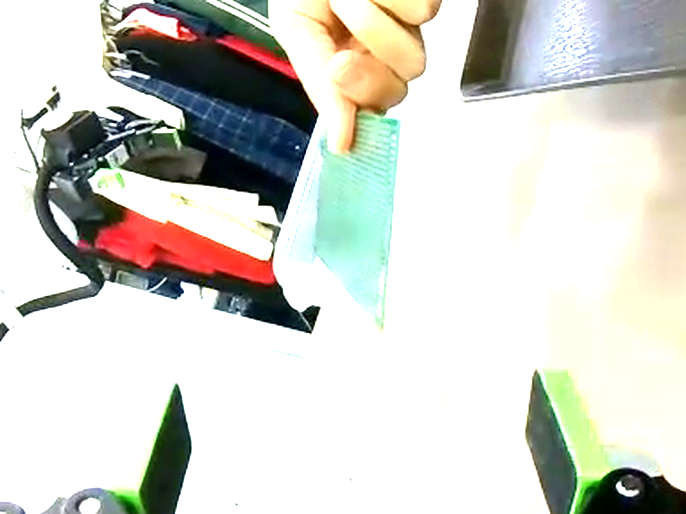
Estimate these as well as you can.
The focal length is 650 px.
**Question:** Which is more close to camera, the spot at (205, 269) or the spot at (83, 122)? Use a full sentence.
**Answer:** From the camera's viewpoint, the closer of the spot at (205, 269) and the spot at (83, 122) is the spot at (83, 122).

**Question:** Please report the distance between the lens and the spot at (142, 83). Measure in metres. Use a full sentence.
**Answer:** The image puts the spot at (142, 83) at a depth of 1.75 metres.

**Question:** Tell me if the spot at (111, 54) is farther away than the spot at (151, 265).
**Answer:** no

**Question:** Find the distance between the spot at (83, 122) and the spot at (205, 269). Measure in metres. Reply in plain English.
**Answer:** Straight-line distance, the spot at (83, 122) to the spot at (205, 269): 1.43 metres.

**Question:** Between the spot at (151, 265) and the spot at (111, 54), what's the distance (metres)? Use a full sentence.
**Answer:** The 3D distance between the spot at (151, 265) and the spot at (111, 54) comes to 0.71 metres.

